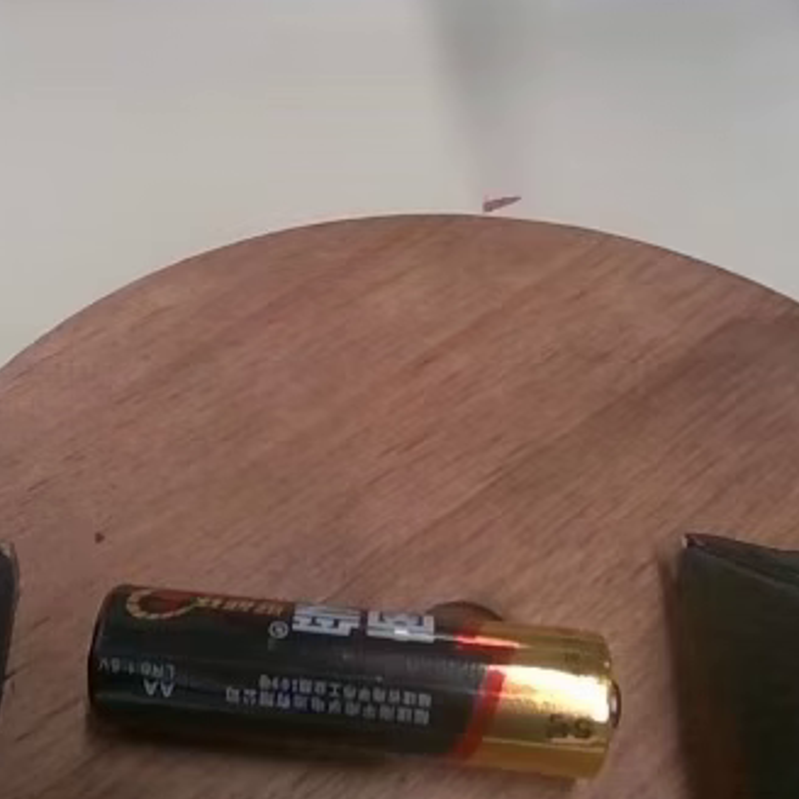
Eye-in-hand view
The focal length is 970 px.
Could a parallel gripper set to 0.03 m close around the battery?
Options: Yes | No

Yes

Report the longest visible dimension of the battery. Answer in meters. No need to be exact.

0.05 m.

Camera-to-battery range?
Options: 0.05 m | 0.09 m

0.09 m

